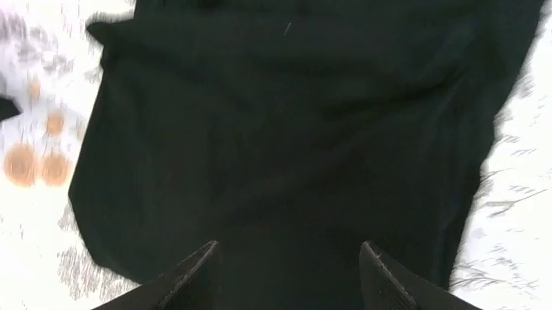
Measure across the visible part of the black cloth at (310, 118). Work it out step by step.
Physical size ≈ 25.3 cm
Edges: (102, 59), (479, 166)
Size in the image = √((479 - 102)² + (166 - 59)²) = 392 px
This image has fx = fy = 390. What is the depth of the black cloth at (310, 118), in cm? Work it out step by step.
Depth = focal length · physical size / size in the image = 390 · 25.3 / 392 = 25.2 cm
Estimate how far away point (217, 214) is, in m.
0.262
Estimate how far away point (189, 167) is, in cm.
26.2
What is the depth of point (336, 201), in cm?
24.3
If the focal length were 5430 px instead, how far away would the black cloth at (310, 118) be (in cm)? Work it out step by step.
Depth = focal length · physical size / size in the image = 5430 · 25.3 / 392 = 350.5 cm
